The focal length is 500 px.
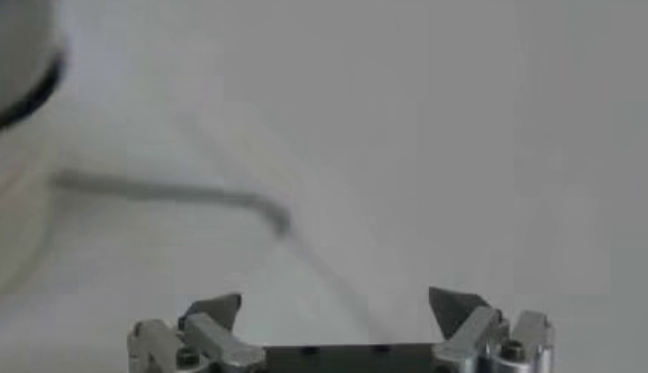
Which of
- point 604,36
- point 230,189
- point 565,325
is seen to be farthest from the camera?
point 230,189

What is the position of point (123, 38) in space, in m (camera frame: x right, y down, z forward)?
(-0.204, -0.150, 0.508)

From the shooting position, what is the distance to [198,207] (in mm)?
478

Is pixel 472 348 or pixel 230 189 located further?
pixel 230 189

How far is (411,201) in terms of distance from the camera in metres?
0.434

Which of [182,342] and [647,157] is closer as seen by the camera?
[182,342]

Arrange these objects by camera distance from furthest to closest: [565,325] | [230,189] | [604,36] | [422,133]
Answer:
[230,189]
[422,133]
[565,325]
[604,36]

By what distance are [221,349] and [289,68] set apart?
370 mm

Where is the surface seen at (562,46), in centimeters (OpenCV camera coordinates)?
(15.6, -9.2, 32.6)

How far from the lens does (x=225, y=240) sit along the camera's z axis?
45.7 centimetres

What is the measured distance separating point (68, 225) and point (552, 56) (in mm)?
390

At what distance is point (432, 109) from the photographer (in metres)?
0.402

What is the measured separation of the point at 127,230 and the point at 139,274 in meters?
0.049

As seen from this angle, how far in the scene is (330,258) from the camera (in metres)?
0.484

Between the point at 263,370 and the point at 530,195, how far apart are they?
0.895 ft

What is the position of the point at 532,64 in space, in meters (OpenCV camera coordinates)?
(0.142, -0.083, 0.339)

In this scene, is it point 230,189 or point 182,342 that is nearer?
point 182,342

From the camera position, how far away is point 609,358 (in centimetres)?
34.0

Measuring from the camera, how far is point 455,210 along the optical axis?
0.404 metres

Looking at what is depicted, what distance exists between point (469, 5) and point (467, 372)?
0.290 meters

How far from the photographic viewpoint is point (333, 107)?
1.526 ft

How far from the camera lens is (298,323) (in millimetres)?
414

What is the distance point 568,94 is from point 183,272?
1.050 ft
